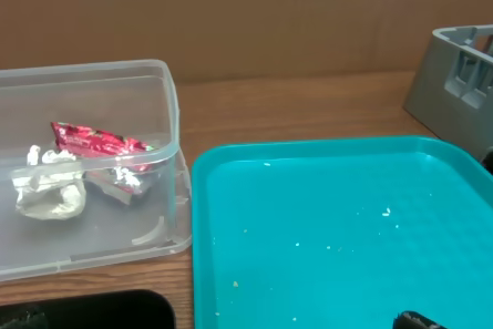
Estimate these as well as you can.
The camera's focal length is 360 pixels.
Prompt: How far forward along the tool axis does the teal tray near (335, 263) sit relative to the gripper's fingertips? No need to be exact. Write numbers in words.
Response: seventeen centimetres

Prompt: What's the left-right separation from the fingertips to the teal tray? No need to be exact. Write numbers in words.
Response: right by nine centimetres

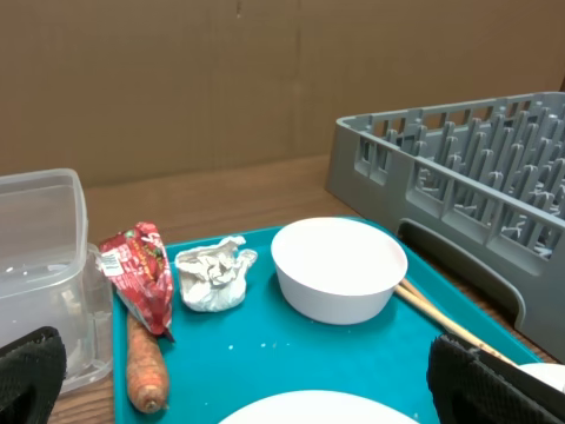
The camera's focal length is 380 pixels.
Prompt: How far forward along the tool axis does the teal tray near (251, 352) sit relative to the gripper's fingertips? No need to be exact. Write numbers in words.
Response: fifteen centimetres

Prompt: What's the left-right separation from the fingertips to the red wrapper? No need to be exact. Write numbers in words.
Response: left by ten centimetres

